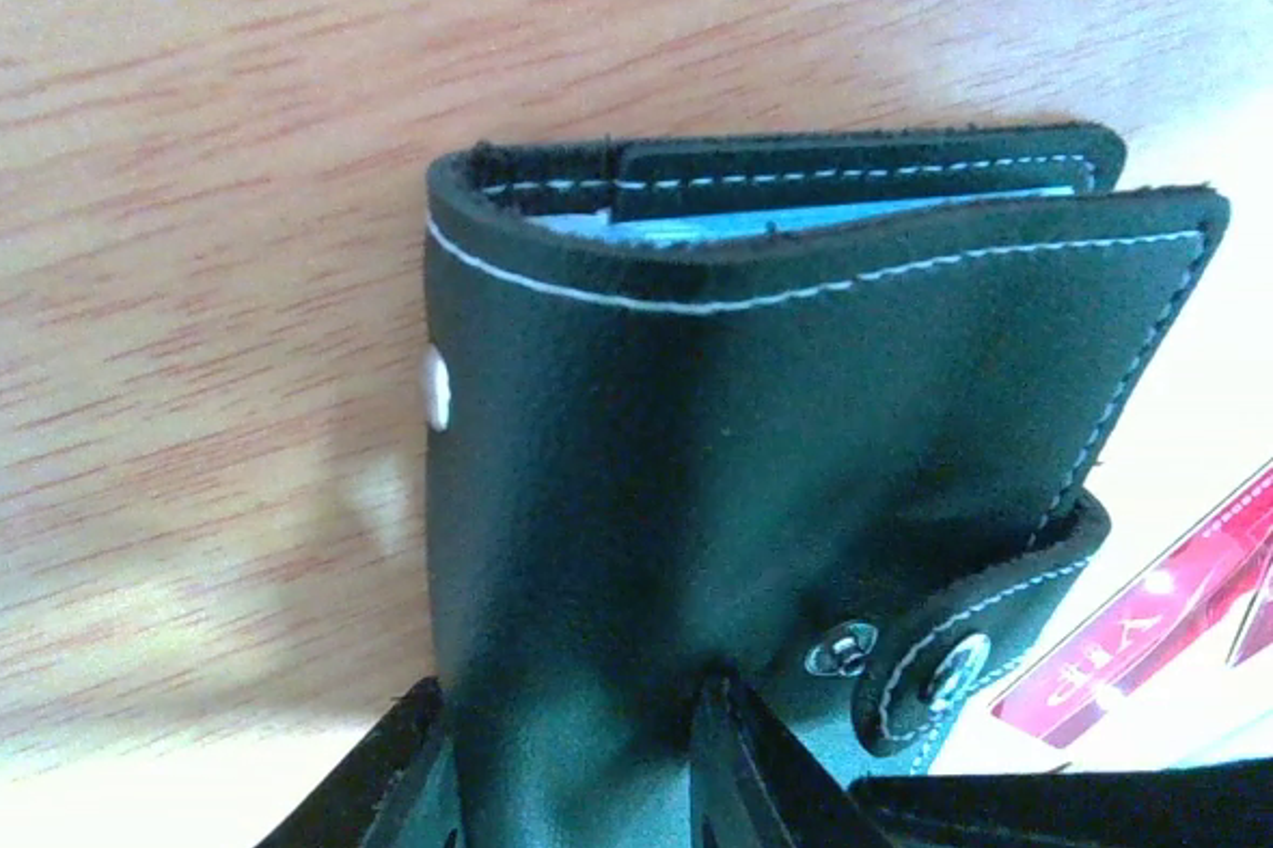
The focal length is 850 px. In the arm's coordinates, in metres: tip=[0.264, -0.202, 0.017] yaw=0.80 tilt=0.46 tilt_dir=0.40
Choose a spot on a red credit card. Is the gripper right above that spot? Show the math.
Red credit card: pixel (1213, 575)
Where the gripper would land: (581, 722)
Error right in the picture ≈ 0.146 m
Error up in the picture ≈ -0.045 m (measured parallel to the ground, though from here the point appears above the landing spot)
Picture right, in the arm's axes = (cos(yaw), sin(yaw)) = (cos(0.80), sin(0.80)) = (0.697, 0.717)
Picture up, in the arm's axes = (-sin(yaw), cos(yaw)) = (-0.717, 0.697)
Move = error right × picture right + error up × picture up = 0.146 × (0.697, 0.717) + (-0.045) × (-0.717, 0.697) = (0.134, 0.073) m
Target = tip + move = (0.264, -0.202) + (0.134, 0.073) = (0.398, -0.129) m
Length of the move = √(0.134² + 0.073²) = 0.153 m
Lined up (within 0.02 m)? 0.153 ≥ 0.02, so no
